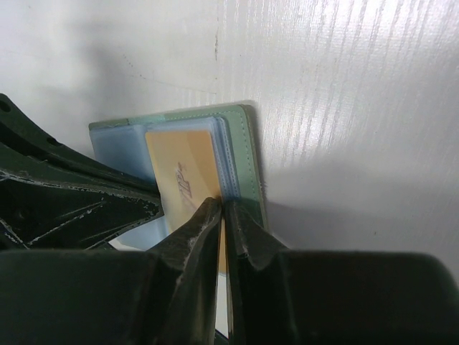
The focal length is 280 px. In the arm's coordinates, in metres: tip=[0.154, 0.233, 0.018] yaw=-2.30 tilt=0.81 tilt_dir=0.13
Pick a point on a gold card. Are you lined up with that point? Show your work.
Gold card: pixel (182, 156)
Spot straight below the gripper: (235, 198)
Offset right in the image ≈ -0.032 m
Offset up in the image ≈ 0.020 m
Image right, in the arm's axes = (cos(yaw), sin(yaw)) = (cos(-2.30), sin(-2.30)) = (-0.666, -0.746)
Image up, in the arm's axes = (-sin(yaw), cos(yaw)) = (0.746, -0.666)
Move = offset right · image right + offset up · image up = -0.032 · (-0.666, -0.746) + 0.020 · (0.746, -0.666) = (0.036, 0.011) m
New position = tip + move = (0.154, 0.233) + (0.036, 0.011) = (0.190, 0.244) m
Length of the move = √(0.036² + 0.011²) = 0.038 m
Lined up (within 0.02 m)? 0.038 ≥ 0.02, so no
